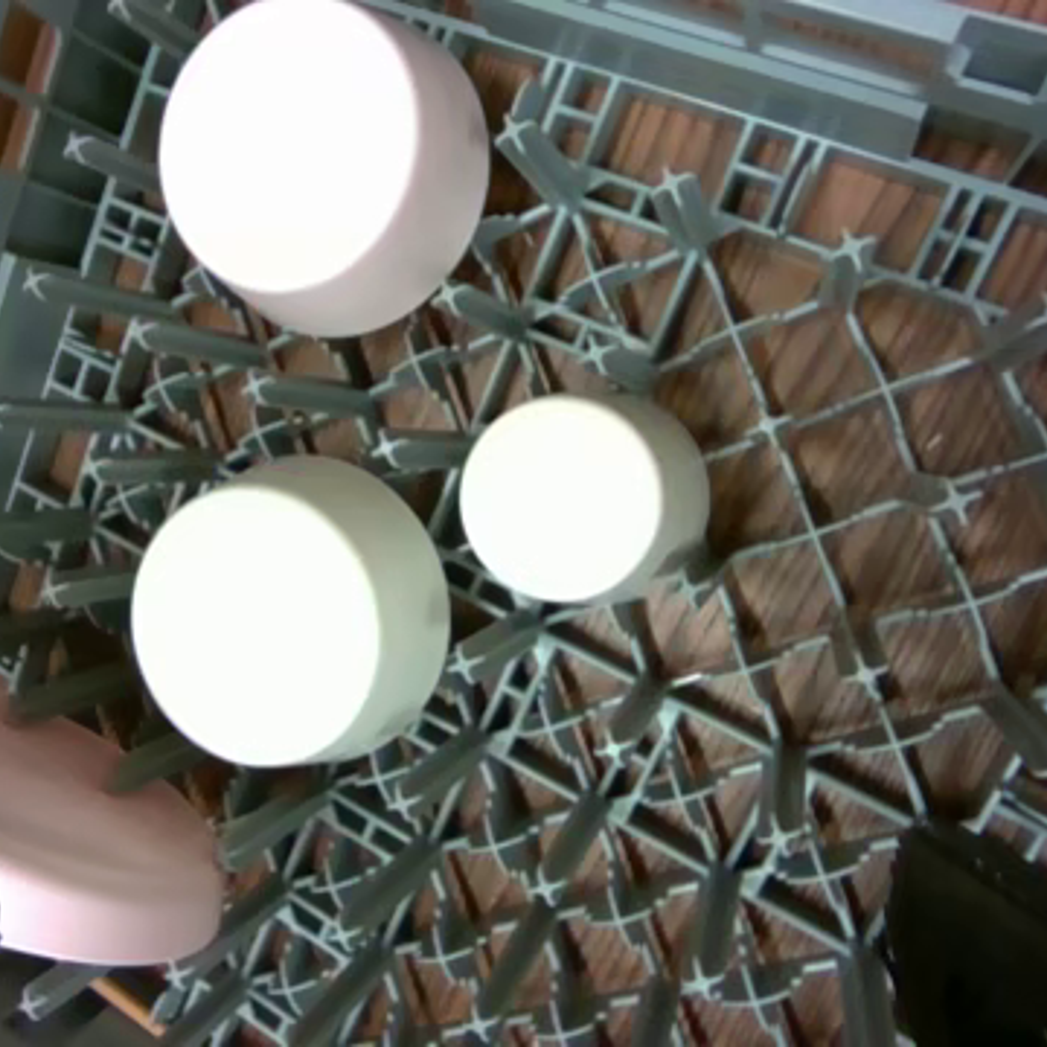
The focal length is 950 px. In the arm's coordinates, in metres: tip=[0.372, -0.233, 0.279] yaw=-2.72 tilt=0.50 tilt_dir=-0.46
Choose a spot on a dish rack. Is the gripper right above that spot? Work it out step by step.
Dish rack: at (952, 242)
Spot straight below the gripper: (681, 580)
Offset right in the picture: about 0.088 m
Offset up in the picture: about 0.118 m
Picture right, in the arm's axes = (cos(yaw), sin(yaw)) = (cos(-2.72), sin(-2.72)) = (-0.912, -0.409)
Picture up, in the arm's axes = (-sin(yaw), cos(yaw)) = (0.409, -0.912)
Move = offset right * picture right + offset up * picture up = 0.088 * (-0.912, -0.409) + 0.118 * (0.409, -0.912) = (-0.032, -0.144) m
Target = tip + move = (0.372, -0.233) + (-0.032, -0.144) = (0.340, -0.377) m
Distance to move = sqrt((-0.032)^2 + (-0.144)^2) = 0.148 m
Lined up (within 0.02 m)? 0.148 >= 0.02, so no
